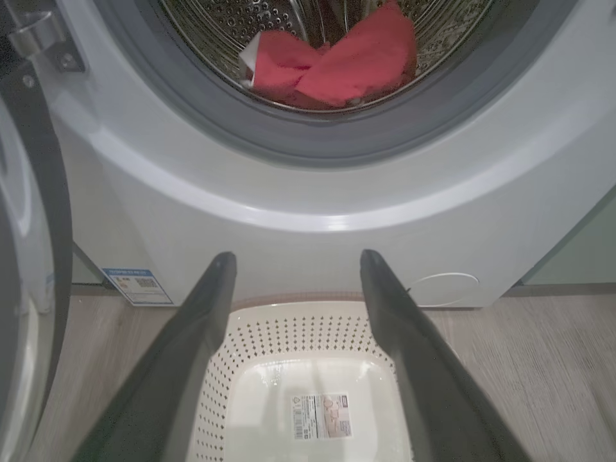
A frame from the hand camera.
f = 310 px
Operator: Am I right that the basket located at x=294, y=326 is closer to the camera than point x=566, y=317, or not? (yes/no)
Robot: Yes.
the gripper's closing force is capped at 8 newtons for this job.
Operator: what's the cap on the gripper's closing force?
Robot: it's capped at 8 newtons.
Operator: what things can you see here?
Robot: there's a front-loading washing machine with its door open, some cloth in the drum, a laundry basket on the floor and two dark gripper fingers.
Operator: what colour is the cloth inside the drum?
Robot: mostly red
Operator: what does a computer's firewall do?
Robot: filters network traffic
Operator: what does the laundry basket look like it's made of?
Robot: it looks like it's made of plastic.
